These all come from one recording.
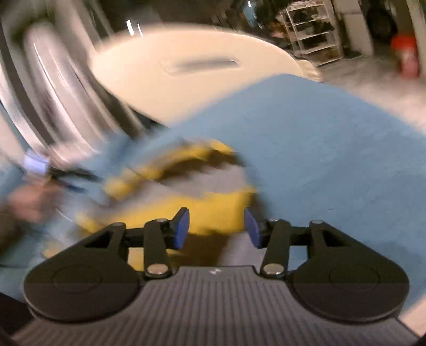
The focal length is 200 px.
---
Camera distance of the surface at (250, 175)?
roughly 0.326 metres
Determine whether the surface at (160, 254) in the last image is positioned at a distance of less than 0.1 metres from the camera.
yes
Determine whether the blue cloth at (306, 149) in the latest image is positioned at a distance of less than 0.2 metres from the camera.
no
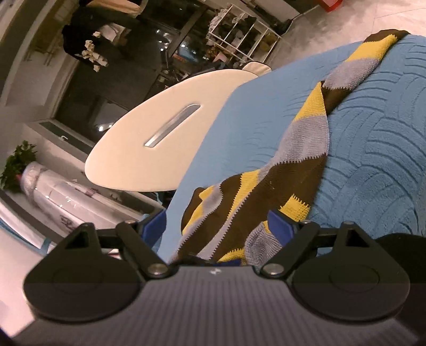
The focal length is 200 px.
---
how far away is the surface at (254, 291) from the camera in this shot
roughly 0.046 metres
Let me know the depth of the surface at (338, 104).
roughly 0.245 metres
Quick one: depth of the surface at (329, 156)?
roughly 0.223 metres
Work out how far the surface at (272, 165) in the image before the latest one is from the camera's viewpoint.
roughly 0.325 metres
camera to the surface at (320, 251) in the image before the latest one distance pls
roughly 0.062 metres
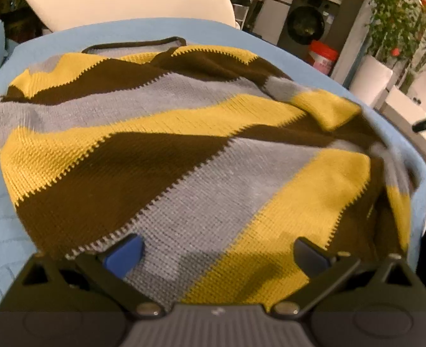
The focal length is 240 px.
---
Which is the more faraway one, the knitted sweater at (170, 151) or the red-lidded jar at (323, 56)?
the red-lidded jar
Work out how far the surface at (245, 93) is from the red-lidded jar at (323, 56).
roughly 2.754 metres
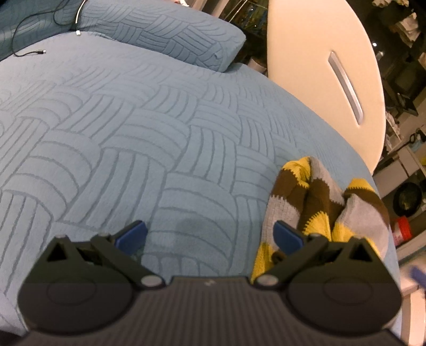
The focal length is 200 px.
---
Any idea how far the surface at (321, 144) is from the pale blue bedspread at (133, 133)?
roughly 0.517 metres
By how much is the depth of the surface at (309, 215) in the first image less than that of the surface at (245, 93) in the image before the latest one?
0.082 metres
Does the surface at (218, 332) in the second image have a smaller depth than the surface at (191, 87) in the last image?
yes
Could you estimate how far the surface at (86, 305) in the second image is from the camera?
roughly 0.036 metres
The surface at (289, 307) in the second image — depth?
roughly 0.039 metres
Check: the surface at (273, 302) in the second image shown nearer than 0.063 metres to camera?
yes
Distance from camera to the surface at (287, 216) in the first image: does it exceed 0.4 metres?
no
